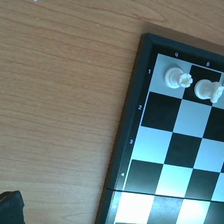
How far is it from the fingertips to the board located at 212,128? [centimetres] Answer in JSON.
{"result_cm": 16.3}
